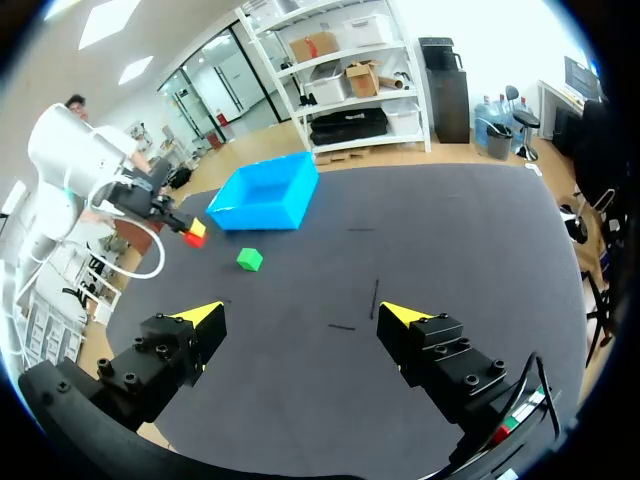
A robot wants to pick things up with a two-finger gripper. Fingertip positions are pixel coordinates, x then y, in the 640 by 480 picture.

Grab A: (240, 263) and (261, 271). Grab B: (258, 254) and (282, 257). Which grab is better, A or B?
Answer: A

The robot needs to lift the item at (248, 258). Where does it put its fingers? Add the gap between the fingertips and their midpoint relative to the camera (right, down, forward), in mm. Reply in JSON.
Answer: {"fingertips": [[248, 279], [258, 247]], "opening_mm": 71, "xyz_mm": [-103, 55, 382]}

